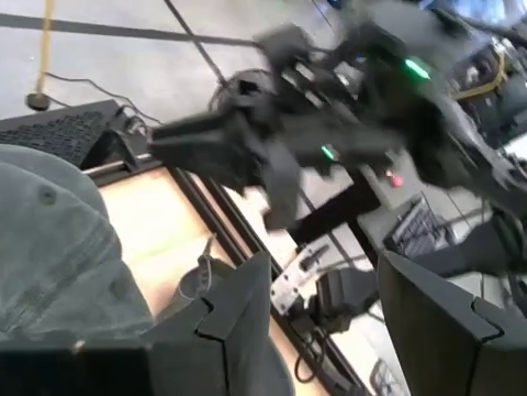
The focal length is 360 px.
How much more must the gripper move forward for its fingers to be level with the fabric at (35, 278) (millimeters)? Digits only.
64
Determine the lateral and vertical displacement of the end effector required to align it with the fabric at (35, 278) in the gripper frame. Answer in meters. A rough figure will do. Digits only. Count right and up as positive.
(-0.14, -0.05)
